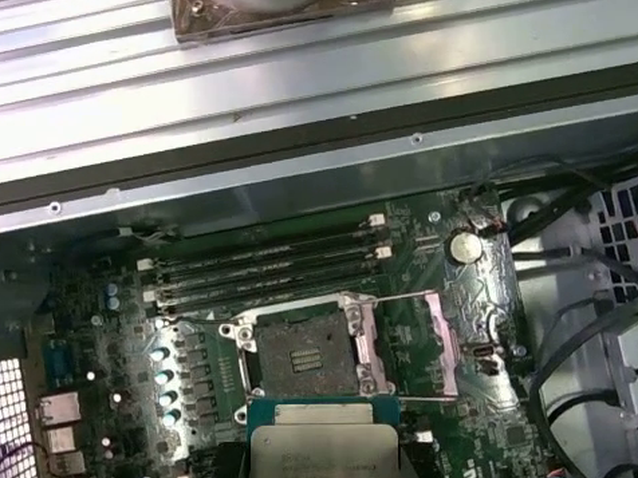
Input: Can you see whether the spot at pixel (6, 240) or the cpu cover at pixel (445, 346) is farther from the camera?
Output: the cpu cover at pixel (445, 346)
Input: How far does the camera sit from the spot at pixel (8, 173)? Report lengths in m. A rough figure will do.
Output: approx. 0.37 metres
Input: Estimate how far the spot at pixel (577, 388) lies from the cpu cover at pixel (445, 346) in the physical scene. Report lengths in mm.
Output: approx. 97 millimetres
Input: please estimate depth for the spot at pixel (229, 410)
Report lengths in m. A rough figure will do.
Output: approx. 0.33 metres
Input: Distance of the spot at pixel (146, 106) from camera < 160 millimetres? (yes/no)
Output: no
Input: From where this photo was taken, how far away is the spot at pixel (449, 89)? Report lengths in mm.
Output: approx. 385 millimetres
